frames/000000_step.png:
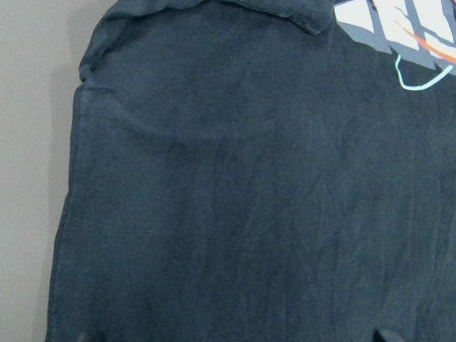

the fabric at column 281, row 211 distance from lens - 303 mm.
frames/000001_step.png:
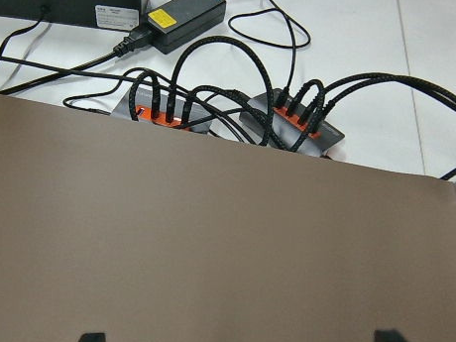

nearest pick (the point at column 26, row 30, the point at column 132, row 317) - The point at column 132, row 317.
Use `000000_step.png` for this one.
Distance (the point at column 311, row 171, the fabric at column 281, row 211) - 38 mm.
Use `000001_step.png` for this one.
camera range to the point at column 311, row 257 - 332 mm.
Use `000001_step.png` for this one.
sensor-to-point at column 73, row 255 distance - 301 mm.
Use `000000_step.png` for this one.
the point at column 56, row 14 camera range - 267 mm.
